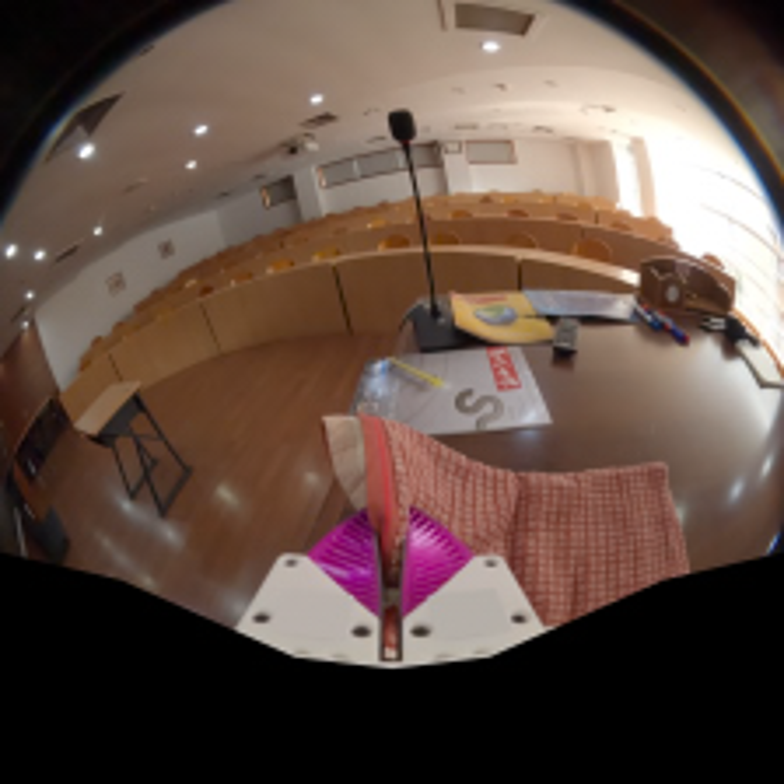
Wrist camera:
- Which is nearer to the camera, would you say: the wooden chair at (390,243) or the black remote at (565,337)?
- the black remote
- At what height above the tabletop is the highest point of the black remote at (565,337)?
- 0.6 inches
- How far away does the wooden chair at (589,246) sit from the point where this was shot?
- 81.1 inches
